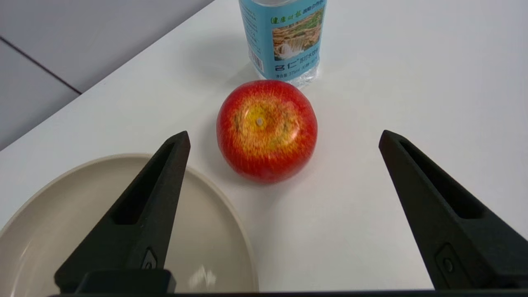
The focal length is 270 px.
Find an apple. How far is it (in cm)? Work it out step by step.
Position in the image: (267, 130)
Opposite edges: (267, 80), (267, 183)
Apparent size = 183 - 80 = 103 px
Real size ≈ 7.3 cm
Distance from the camera = focal length * real size / apparent size = 270 * 7.3 / 103 = 19.1 cm
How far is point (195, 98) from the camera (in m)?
0.265
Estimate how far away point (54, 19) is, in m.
0.213
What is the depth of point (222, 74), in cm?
27.2
